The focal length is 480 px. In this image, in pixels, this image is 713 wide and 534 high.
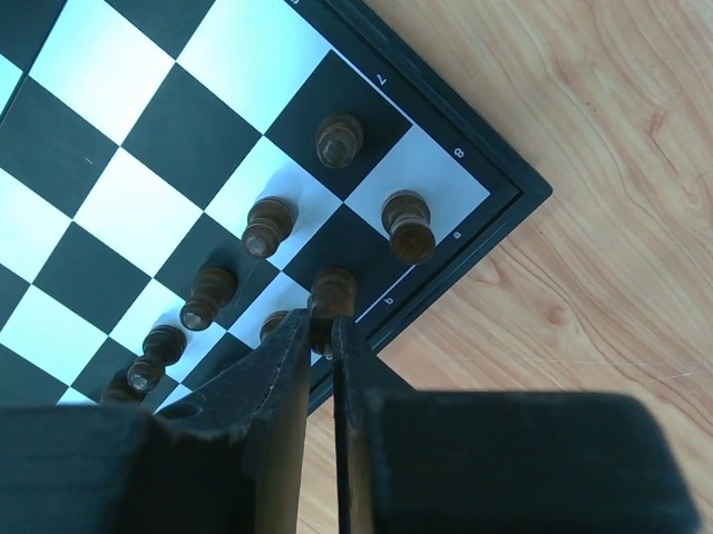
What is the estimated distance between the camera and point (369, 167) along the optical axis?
0.534ft

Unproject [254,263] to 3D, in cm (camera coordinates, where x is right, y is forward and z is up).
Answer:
(-3.8, 17.8, 0.2)

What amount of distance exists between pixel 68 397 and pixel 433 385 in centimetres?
16.5

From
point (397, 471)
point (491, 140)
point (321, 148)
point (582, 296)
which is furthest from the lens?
point (582, 296)

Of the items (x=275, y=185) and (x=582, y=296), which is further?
(x=582, y=296)

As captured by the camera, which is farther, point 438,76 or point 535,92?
point 535,92

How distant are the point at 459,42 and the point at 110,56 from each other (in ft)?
0.38

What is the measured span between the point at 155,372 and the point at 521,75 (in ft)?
0.56

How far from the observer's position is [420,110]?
0.15 meters

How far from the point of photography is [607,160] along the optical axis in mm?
181

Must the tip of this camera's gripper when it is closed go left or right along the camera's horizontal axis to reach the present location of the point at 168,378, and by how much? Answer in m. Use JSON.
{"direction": "left", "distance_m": 0.069}

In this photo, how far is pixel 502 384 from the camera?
8.82 inches

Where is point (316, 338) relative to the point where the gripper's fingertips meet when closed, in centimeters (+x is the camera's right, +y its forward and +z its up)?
(-0.2, 0.7, -0.6)

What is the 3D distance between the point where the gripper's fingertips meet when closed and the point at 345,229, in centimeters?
3.9

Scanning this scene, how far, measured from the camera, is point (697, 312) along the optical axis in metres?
0.21

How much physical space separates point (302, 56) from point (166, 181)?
2.51 inches

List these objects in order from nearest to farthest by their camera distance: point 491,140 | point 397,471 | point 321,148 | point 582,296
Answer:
point 397,471 → point 321,148 → point 491,140 → point 582,296

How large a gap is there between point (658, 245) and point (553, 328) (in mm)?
53

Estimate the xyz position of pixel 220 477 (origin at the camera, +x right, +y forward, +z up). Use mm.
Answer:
(-15, 50, -22)

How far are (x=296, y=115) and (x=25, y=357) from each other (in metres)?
0.16

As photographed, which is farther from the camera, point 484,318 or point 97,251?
point 484,318

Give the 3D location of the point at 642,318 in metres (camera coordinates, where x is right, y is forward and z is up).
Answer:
(0.122, 0.208, -0.022)

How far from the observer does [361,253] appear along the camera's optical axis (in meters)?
0.18

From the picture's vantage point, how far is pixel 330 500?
0.849ft

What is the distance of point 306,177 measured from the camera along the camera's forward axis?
0.16 metres

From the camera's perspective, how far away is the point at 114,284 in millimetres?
182

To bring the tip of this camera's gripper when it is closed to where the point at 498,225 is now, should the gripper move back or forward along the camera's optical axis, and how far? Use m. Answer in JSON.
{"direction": "forward", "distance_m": 0.020}
